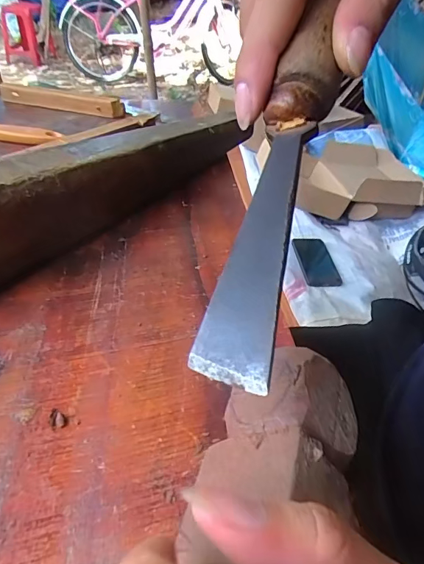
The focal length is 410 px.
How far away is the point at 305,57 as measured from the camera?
0.520ft

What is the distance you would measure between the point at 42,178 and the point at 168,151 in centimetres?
11.8

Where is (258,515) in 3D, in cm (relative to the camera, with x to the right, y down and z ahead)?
(1.0, 5.2, 9.1)

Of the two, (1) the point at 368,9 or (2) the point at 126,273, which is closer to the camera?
(1) the point at 368,9

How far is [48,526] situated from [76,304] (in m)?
0.120

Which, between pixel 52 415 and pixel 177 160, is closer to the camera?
pixel 52 415

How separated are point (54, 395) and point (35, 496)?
1.82 inches

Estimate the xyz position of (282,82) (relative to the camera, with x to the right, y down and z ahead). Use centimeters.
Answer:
(2.7, -7.7, 16.1)

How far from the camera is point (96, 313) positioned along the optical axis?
0.775ft

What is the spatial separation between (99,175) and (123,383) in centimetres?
14.7

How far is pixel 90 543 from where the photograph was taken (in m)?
0.147

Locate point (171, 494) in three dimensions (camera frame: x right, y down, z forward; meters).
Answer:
(-0.016, 0.084, 0.161)

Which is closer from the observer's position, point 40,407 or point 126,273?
point 40,407

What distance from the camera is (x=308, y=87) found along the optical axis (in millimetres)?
158

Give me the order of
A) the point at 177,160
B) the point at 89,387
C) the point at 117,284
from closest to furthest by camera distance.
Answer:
the point at 89,387 → the point at 117,284 → the point at 177,160

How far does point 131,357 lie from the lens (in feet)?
0.701

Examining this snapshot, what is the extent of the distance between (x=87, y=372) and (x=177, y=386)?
4.5 cm

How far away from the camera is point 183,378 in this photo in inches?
8.05

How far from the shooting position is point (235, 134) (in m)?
0.412

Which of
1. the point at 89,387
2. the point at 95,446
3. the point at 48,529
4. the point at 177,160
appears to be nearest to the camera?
the point at 48,529

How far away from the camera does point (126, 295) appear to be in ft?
0.815

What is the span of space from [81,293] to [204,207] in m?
0.133

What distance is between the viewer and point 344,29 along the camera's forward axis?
158mm
